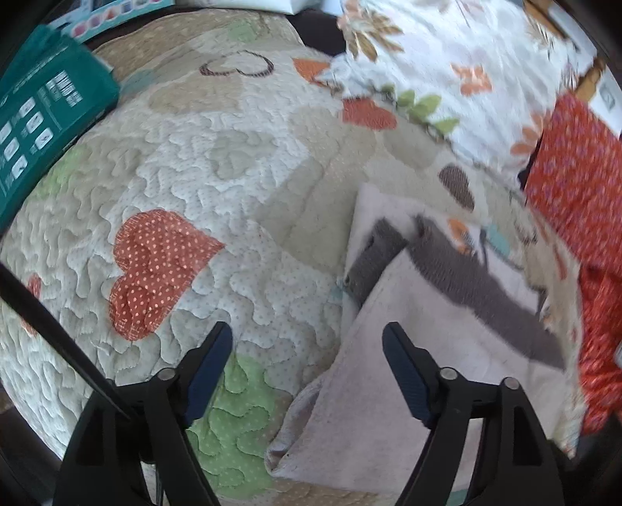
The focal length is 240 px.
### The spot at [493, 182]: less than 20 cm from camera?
No

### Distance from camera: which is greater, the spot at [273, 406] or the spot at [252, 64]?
The spot at [252, 64]

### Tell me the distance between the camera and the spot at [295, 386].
Approx. 13.5 cm

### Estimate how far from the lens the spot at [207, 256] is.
Approx. 14.7 cm

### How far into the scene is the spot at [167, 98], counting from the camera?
Approx. 19.3 cm

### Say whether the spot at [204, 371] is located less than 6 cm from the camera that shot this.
No

